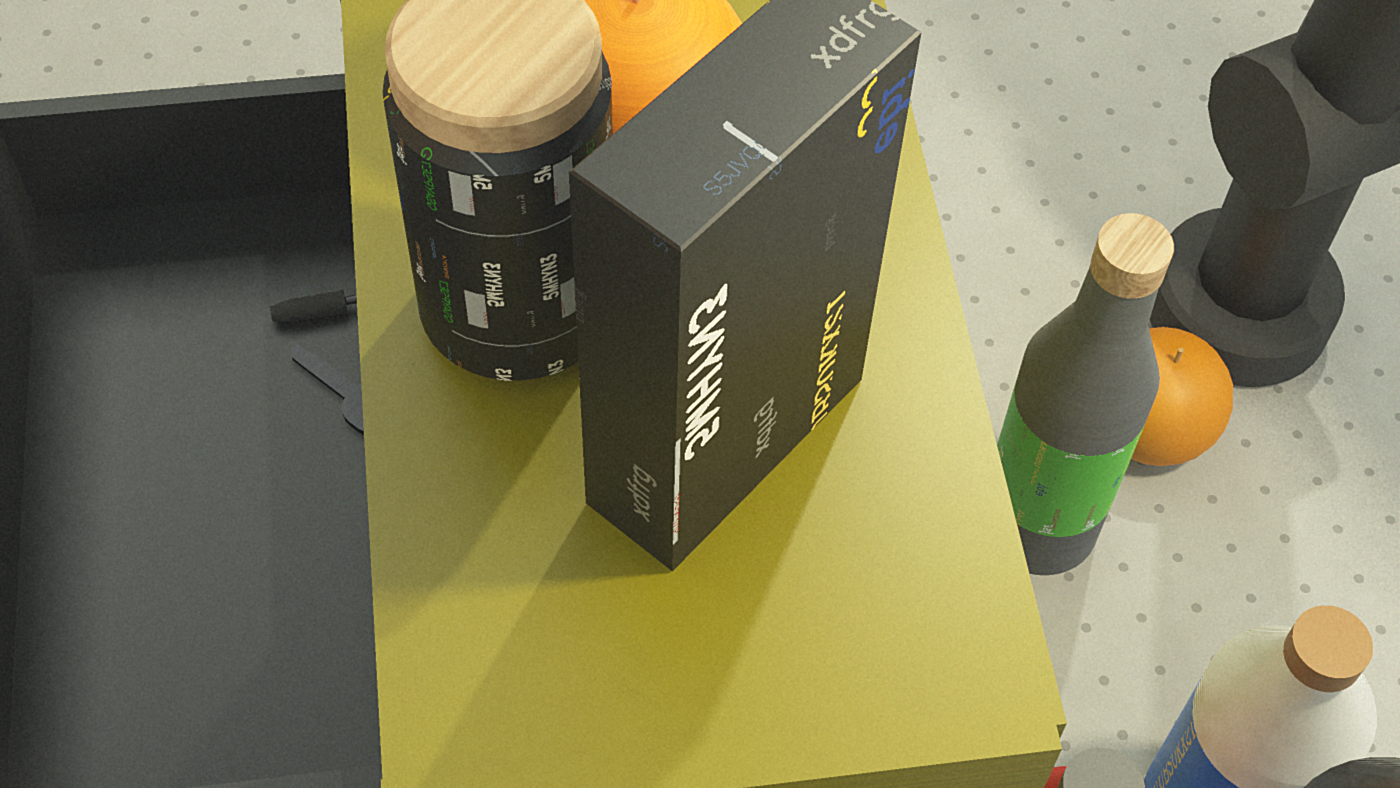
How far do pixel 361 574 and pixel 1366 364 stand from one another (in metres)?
0.575

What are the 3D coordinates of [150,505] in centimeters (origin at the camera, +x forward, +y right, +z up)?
(73.5, -20.5, -4.2)

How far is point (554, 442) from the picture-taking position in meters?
0.646

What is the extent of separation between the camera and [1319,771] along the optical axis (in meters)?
0.766

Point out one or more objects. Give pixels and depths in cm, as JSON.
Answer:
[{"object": "jar", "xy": [494, 171], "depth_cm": 56.0}, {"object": "plug", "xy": [311, 306], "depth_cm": 77.4}]

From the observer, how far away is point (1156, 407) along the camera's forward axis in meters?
0.952

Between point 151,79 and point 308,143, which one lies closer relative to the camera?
point 308,143

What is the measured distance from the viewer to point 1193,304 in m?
1.011

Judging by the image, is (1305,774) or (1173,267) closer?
(1305,774)

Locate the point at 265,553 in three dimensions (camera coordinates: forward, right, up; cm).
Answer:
(72.5, -16.0, -5.9)

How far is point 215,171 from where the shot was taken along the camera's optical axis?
79.7 cm

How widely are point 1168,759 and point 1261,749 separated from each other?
0.078 m

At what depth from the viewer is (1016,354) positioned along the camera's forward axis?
103.4cm

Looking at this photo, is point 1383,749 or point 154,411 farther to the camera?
point 1383,749

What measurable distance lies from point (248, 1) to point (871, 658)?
27.76 inches

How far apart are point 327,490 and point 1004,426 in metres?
0.328

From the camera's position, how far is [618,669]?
0.603 meters

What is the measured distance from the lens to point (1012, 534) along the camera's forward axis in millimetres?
631
